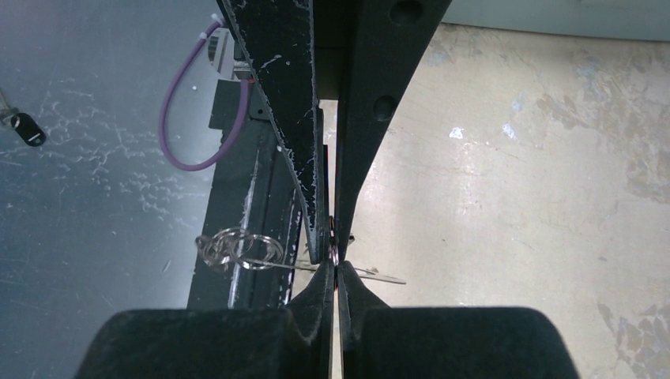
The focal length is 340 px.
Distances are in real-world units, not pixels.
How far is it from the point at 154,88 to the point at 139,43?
2.68 inches

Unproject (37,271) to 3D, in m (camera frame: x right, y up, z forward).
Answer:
(-0.343, -0.087, 0.383)

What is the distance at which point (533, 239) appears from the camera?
41.7 centimetres

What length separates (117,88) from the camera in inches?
16.90

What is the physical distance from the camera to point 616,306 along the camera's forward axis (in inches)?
15.95

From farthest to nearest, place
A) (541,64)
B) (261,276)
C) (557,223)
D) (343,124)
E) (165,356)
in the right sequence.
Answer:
(541,64) → (557,223) → (261,276) → (343,124) → (165,356)

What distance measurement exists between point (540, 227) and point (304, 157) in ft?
1.310

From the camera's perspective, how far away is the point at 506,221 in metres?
0.420

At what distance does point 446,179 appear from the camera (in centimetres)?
42.8

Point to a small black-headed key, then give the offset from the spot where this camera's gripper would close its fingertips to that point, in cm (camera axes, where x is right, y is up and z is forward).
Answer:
(24,126), offset (-37.9, 10.7, 25.9)

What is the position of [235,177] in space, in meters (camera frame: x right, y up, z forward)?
(-0.128, 0.020, 0.413)

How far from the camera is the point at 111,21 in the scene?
447 mm

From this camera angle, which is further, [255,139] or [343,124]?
[255,139]

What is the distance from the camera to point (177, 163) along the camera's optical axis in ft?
1.294

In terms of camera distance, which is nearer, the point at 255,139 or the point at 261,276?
the point at 261,276

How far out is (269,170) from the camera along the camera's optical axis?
41.9 centimetres

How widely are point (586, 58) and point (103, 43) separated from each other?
0.649 meters

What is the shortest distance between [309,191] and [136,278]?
1.150ft
